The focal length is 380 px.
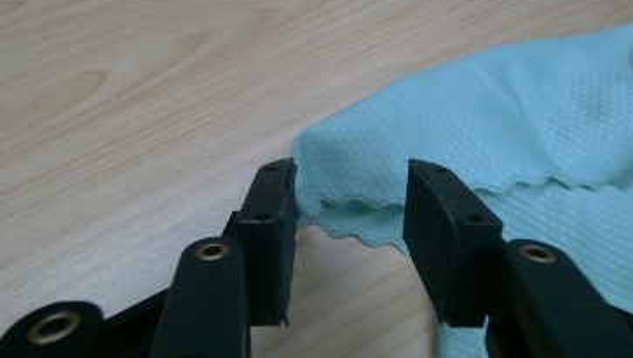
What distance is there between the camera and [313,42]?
182 mm

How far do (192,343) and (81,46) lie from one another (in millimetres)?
171

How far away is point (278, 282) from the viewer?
0.252ft

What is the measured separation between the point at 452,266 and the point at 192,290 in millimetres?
48

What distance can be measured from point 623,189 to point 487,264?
0.396 feet

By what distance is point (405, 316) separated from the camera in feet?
0.411

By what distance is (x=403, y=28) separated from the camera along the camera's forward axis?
192 mm

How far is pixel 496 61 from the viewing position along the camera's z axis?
0.554 feet

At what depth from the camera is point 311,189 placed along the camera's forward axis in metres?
0.134

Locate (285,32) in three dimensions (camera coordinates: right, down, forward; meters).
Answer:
(-0.015, -0.072, 0.184)

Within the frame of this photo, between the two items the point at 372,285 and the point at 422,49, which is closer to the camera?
the point at 372,285

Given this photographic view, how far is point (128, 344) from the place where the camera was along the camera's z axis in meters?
0.065

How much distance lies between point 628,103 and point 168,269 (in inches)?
7.75

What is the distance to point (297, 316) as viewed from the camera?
123 mm

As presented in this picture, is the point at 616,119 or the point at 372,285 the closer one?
the point at 372,285

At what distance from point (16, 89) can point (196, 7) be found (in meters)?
0.087

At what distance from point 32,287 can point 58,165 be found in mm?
45

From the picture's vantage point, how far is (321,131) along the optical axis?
144 millimetres

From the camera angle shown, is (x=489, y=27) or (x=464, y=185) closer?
(x=464, y=185)

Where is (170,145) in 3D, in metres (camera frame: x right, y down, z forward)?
(-0.058, -0.013, 0.149)

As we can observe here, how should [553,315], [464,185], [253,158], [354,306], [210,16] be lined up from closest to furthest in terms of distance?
1. [553,315]
2. [464,185]
3. [354,306]
4. [253,158]
5. [210,16]

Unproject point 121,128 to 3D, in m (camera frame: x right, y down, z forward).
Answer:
(-0.078, -0.020, 0.151)

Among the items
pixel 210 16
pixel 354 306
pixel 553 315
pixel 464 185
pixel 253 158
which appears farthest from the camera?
pixel 210 16
